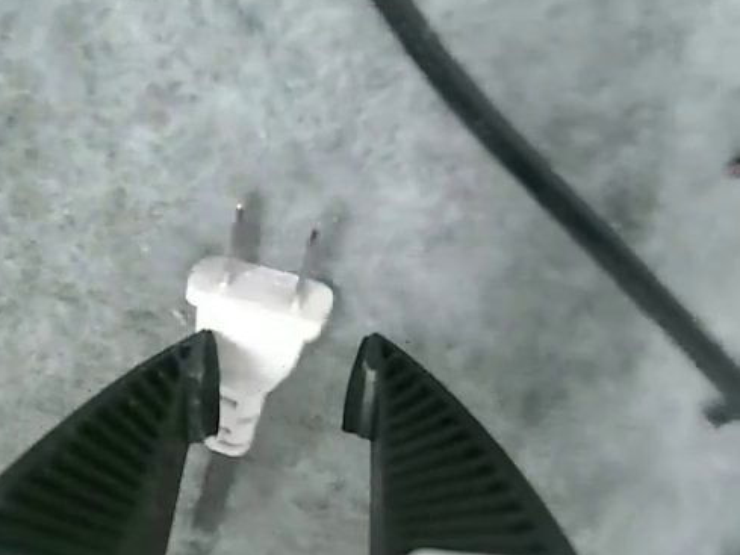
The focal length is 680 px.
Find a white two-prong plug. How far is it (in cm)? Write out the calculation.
Pixel: (265, 313)
Edges: (186, 292), (296, 360)
Apparent size = sqrt((296 - 186)**2 + (360 - 292)**2) = 129 px
Physical size ~ 2.4 cm
Depth = focal length * physical size / apparent size = 680 * 2.4 / 129 = 12.7 cm
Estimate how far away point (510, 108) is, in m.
0.115
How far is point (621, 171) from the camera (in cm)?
12.1
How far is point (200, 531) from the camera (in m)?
0.154
